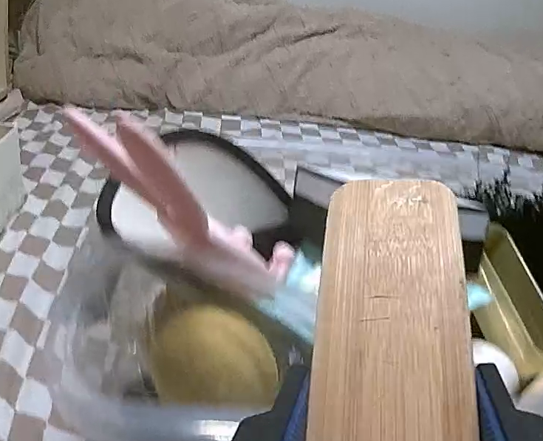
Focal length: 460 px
[request] In terms of distance to the camera, which is greater: the rolled beige duvet located at 357,73 or point 270,278? Reply in plain English.
[reply] Comparing the rolled beige duvet located at 357,73 with point 270,278, the object at greater depth is the rolled beige duvet located at 357,73.
[request] Please estimate how far the rolled beige duvet located at 357,73 lies from point 304,114. Reply in plain English.
[reply] The 3D distance between the rolled beige duvet located at 357,73 and point 304,114 comes to 14.1 cm.
[request] For this image, determine the depth of point 213,0. Reply in plain English.
[reply] Point 213,0 has a depth from the camera of 91.1 cm.
[request] At what distance from the camera does point 304,114 appear? Reply in plain English.
[reply] The camera is separated from point 304,114 by 90.9 cm.
[request] Could you check if point 519,333 is closer to the camera than 20 cm?
[reply] No
